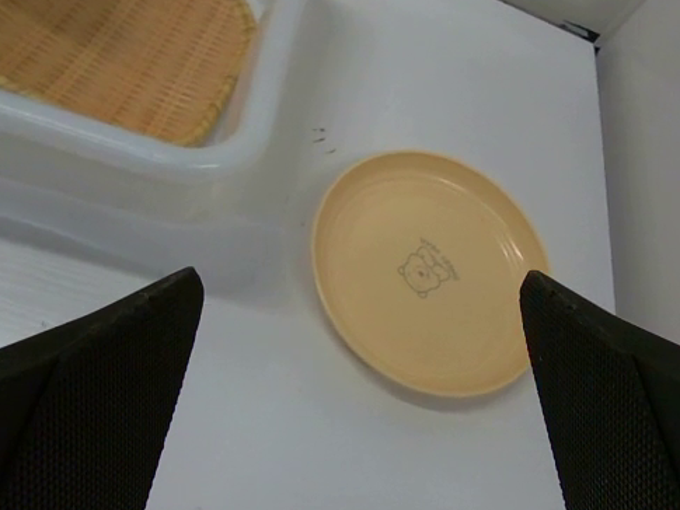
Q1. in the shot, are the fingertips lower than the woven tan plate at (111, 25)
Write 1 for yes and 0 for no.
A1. 1.

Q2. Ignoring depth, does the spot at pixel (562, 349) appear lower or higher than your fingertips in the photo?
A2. Lower.

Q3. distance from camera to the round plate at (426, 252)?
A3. Roughly 0.438 meters.

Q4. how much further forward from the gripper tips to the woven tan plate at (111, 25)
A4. Roughly 0.284 meters.

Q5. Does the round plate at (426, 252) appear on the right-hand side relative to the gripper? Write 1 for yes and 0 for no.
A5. 1

